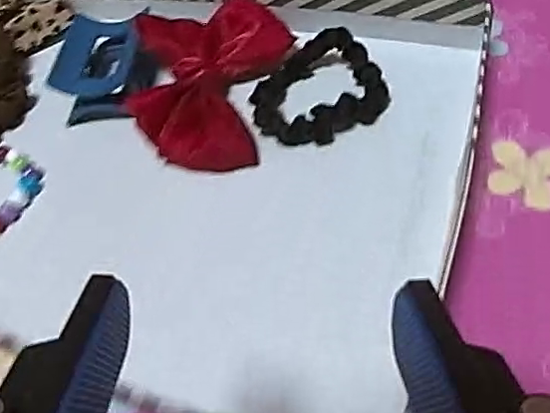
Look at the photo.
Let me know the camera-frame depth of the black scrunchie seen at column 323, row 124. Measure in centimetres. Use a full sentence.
Along the camera's viewing axis, the black scrunchie seen at column 323, row 124 is 27.8 cm out.
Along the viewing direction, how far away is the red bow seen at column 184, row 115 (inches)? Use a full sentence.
From the lens, the red bow seen at column 184, row 115 is about 11.4 in away.
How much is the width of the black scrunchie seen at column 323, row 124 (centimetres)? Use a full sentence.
The breadth of the black scrunchie seen at column 323, row 124 is about 6.3 cm.
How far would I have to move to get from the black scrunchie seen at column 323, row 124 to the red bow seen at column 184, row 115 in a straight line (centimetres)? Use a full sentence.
The black scrunchie seen at column 323, row 124 and the red bow seen at column 184, row 115 sit about 6.6 cm from each other.
